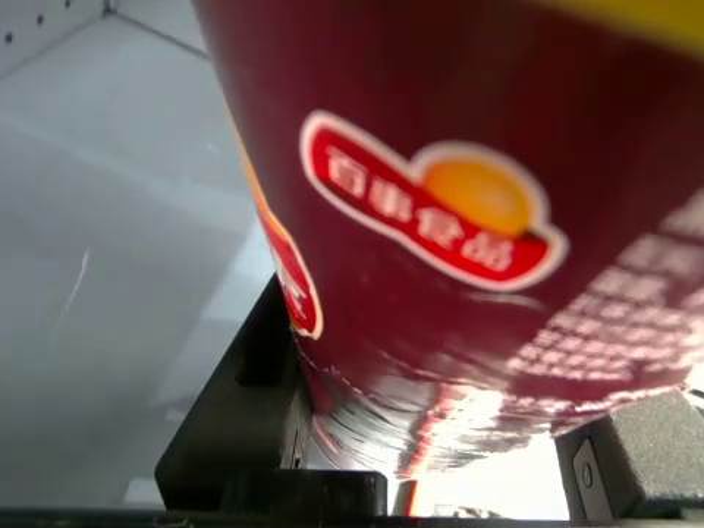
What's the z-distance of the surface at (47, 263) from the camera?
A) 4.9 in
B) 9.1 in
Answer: B
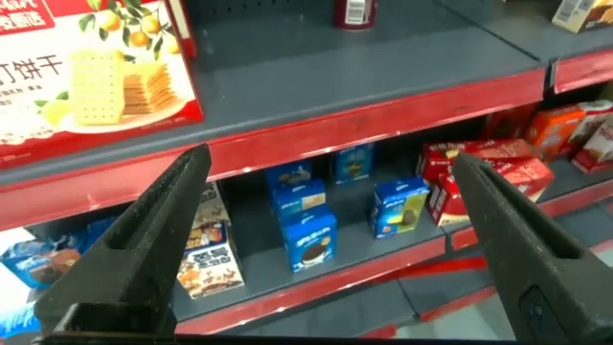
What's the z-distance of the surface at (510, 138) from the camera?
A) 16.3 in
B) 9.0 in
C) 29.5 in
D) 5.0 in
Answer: C
